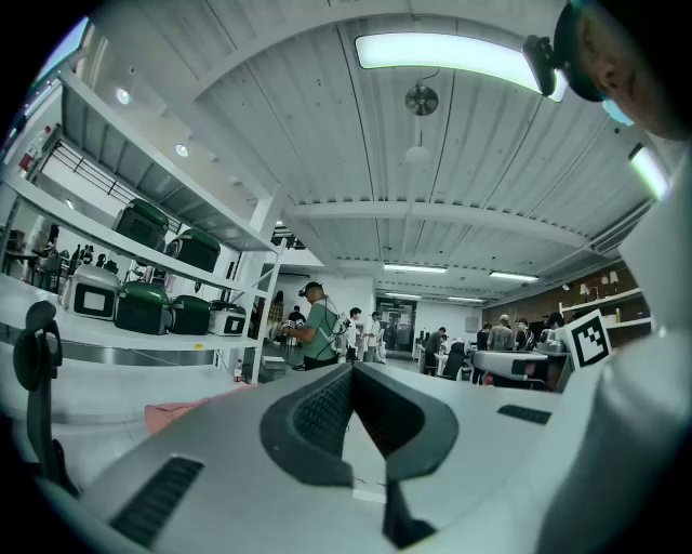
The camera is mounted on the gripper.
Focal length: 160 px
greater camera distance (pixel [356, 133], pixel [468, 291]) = pixel [468, 291]
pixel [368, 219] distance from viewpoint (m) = 2.4
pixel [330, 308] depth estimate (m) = 1.6
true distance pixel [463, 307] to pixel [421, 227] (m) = 4.4
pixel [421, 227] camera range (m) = 2.3
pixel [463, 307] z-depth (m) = 5.0
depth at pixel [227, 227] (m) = 1.0
